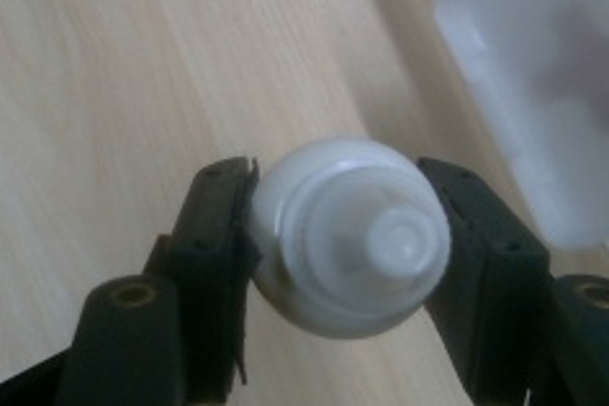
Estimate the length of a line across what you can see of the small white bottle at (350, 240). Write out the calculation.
Physical span ≈ 3.1 cm
Edges: (350, 140), (350, 337)
Apparent span = 337 - 140 = 197 px
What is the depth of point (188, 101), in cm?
18.8
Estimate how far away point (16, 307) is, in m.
0.180
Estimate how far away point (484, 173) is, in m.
0.185
